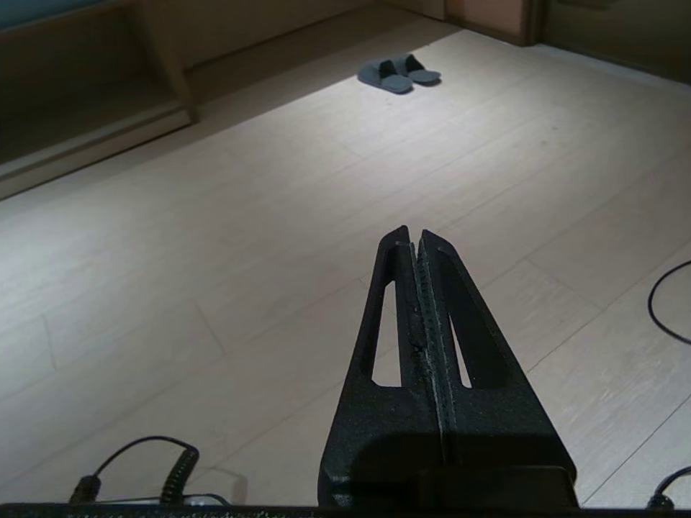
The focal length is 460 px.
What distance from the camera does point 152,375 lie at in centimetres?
94.3

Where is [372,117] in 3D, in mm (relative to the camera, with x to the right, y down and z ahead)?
(95, -474, 1559)

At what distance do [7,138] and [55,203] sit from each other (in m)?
0.435

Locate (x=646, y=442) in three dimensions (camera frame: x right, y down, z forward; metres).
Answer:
(0.451, 0.275, 0.662)

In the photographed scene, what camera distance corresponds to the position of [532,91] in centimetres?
152.1

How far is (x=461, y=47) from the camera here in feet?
6.148

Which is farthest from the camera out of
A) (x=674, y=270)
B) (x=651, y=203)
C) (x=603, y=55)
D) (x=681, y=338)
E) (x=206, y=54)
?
(x=206, y=54)

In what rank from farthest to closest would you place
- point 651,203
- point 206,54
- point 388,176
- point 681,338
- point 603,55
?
point 206,54
point 603,55
point 388,176
point 651,203
point 681,338

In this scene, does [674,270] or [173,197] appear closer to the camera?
[674,270]

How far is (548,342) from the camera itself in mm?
821

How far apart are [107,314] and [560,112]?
54.04 inches

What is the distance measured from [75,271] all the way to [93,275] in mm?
60

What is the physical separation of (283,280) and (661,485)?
2.583 ft

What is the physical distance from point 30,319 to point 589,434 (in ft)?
3.889

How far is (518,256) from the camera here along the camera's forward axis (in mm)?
1007

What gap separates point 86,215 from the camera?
1.400 m

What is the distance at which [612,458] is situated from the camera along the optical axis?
658 mm

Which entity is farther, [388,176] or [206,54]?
[206,54]

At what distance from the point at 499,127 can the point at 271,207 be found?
72.5 centimetres

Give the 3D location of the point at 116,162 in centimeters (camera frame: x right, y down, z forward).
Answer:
(-75.7, -32.2, 160.6)

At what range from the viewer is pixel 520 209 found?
1116 mm

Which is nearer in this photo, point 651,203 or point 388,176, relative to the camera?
point 651,203

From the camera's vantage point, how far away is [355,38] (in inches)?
82.43
